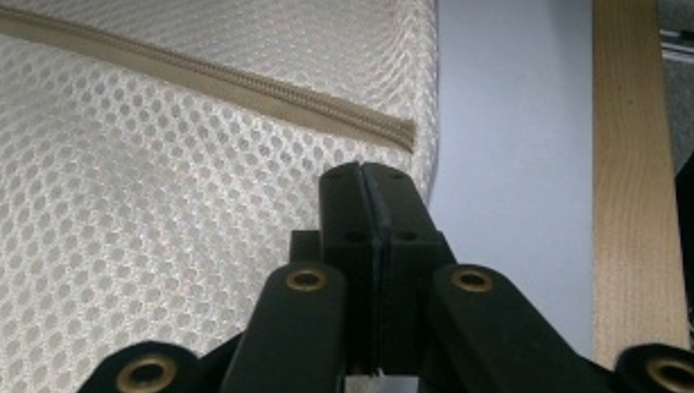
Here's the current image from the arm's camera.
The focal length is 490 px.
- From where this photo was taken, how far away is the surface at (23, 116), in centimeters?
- ~11.7cm
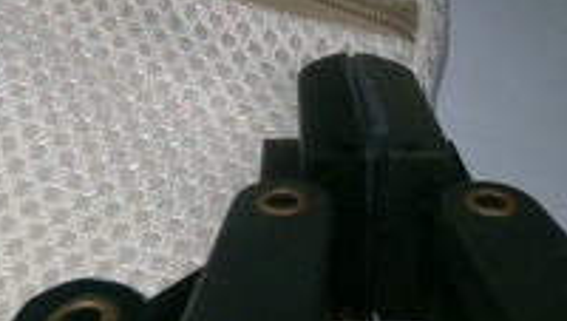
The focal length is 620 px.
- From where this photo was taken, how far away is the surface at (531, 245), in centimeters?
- ~6.5cm
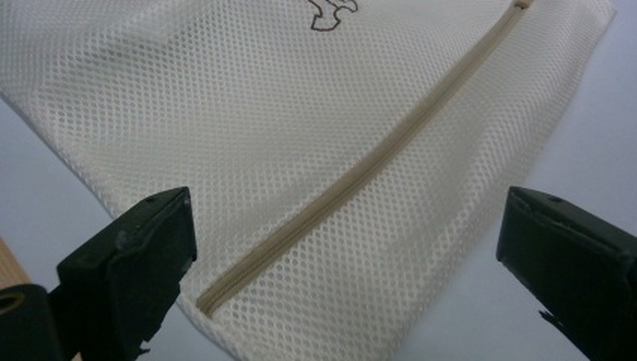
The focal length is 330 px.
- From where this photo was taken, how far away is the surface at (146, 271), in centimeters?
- ~7.0cm
